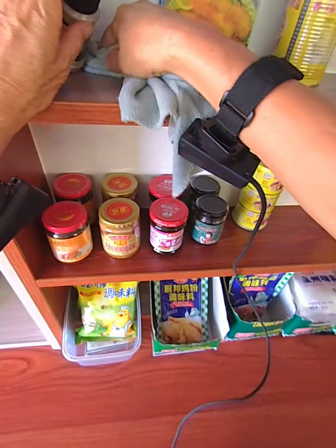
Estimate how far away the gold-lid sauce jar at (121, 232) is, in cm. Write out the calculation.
Edge pixels: (119, 198), (119, 258)
Physical size ≈ 10.4 cm
Size in pixels = 258 - 198 = 60 px
Focal length ≈ 250 px
Distance from the camera = focal length × physical size / size in pixels = 250 × 10.4 / 60 = 43.3 cm
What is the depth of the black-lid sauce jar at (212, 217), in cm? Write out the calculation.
Edge pixels: (213, 195), (205, 245)
Physical size ≈ 9.5 cm
Size in pixels = √((213 - 205)² + (245 - 195)²) = 51 px
Distance from the camera = focal length × physical size / size in pixels = 250 × 9.5 / 51 = 46.6 cm
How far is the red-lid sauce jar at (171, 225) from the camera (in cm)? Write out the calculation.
Edge pixels: (168, 197), (168, 253)
Physical size ≈ 10.1 cm
Size in pixels = 253 - 197 = 56 px
Distance from the camera = focal length × physical size / size in pixels = 250 × 10.1 / 56 = 45.1 cm
